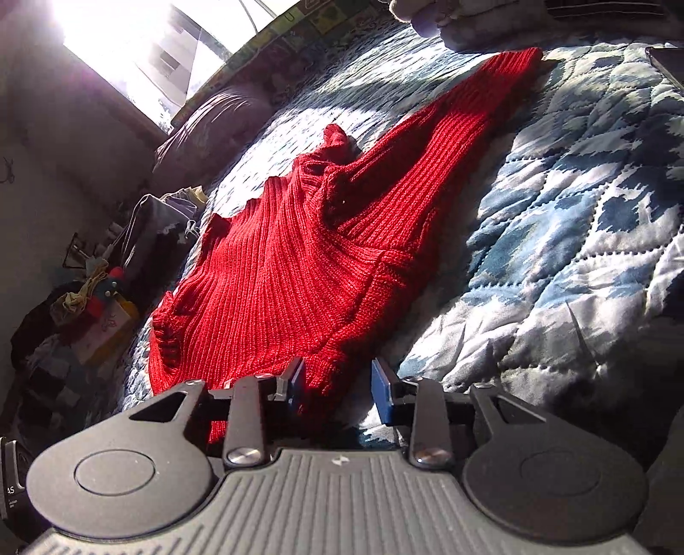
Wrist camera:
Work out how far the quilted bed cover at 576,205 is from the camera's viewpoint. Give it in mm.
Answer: Estimated at 120 mm.
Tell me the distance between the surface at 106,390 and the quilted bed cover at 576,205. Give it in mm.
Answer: About 786 mm, straight-line.
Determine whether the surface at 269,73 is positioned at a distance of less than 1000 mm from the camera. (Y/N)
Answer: N.
